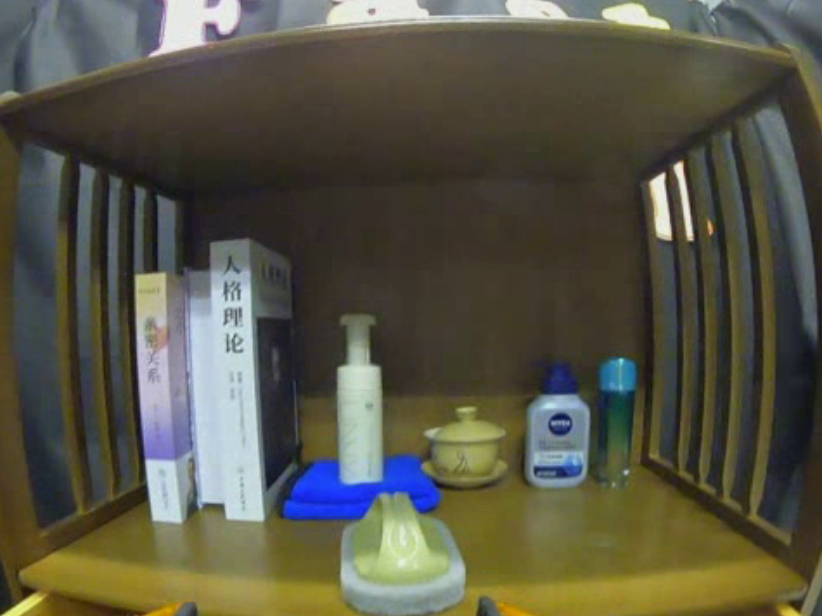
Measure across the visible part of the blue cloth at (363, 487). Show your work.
Real size ≈ 12.3 cm
Opposite edges: (290, 492), (433, 483)
Apparent size = √((433 - 290)² + (492 - 483)²) = 143 px
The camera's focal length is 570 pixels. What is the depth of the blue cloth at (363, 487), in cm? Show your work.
Depth = focal length · real size / apparent size = 570 · 12.3 / 143 = 49.0 cm
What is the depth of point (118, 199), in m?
0.483
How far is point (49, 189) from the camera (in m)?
0.840
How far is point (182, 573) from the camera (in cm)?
35.0
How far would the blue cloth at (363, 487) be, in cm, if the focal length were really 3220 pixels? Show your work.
Depth = focal length · real size / apparent size = 3220 · 12.3 / 143 = 277.0 cm
